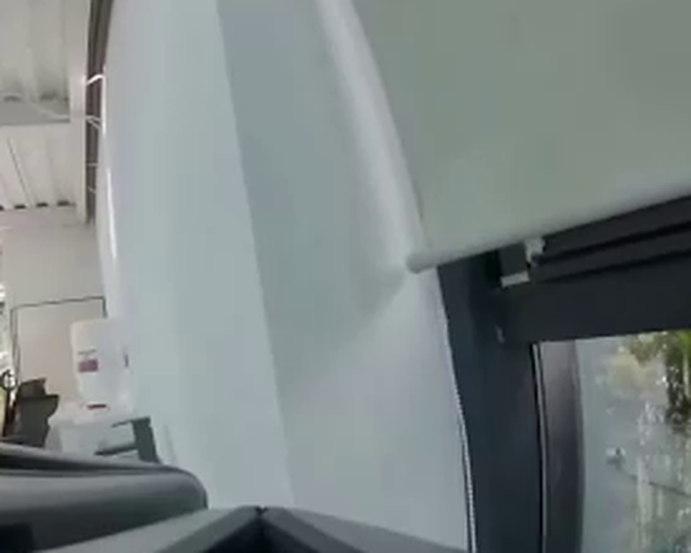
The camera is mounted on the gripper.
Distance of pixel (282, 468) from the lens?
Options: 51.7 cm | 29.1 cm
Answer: 29.1 cm
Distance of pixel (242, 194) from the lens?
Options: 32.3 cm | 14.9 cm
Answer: 32.3 cm
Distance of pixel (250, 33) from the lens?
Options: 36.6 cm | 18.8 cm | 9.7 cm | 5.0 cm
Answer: 36.6 cm
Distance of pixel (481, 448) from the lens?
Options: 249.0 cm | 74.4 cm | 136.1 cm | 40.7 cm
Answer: 40.7 cm
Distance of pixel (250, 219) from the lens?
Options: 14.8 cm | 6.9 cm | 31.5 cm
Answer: 31.5 cm
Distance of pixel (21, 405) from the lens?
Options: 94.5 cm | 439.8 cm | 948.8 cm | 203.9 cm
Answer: 203.9 cm
